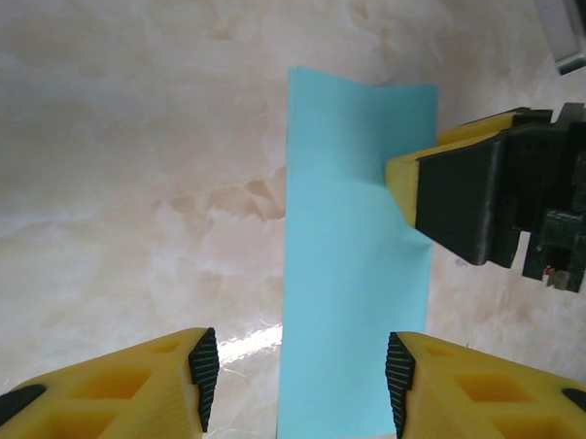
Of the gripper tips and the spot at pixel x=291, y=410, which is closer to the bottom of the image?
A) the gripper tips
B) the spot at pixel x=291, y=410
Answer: B
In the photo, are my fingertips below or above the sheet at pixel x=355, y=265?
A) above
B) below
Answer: B
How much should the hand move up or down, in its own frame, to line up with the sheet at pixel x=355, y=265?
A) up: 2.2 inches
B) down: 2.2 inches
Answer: B
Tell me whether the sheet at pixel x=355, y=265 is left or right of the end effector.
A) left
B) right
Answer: B
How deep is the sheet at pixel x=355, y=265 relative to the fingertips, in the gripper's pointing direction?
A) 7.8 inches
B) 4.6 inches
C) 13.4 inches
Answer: B
